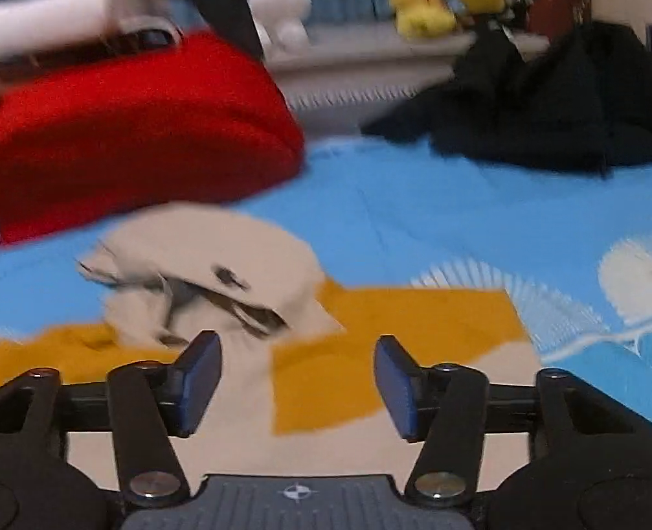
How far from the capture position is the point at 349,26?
1528 mm

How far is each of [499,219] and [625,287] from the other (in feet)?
0.696

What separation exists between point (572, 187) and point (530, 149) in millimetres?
103

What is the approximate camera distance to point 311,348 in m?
0.439

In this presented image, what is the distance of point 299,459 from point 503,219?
1.480 feet

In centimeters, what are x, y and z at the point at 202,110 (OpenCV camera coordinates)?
(-18.0, -22.4, 66.7)

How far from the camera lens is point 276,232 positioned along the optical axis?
1.843 ft

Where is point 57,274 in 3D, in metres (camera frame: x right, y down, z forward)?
(-0.398, 0.019, 0.643)

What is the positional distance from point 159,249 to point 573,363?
48.4cm

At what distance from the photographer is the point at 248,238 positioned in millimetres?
555

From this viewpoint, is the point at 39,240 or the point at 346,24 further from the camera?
the point at 346,24

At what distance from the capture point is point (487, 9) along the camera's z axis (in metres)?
1.187

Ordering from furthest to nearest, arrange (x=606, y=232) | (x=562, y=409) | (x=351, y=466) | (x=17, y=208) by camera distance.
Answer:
1. (x=17, y=208)
2. (x=606, y=232)
3. (x=351, y=466)
4. (x=562, y=409)

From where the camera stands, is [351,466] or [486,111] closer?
[351,466]

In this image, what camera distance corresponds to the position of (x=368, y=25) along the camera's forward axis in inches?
60.18

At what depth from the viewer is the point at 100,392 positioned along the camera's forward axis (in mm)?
87

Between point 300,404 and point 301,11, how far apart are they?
1.104 meters

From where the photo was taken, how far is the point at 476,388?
0.290ft

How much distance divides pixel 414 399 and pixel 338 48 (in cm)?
122.2

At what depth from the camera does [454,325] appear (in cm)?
47.0

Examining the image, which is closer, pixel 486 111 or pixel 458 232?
pixel 458 232

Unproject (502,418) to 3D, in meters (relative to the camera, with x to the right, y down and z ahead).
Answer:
(0.034, 0.030, 0.087)

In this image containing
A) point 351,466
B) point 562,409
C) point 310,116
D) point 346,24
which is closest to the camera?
point 562,409
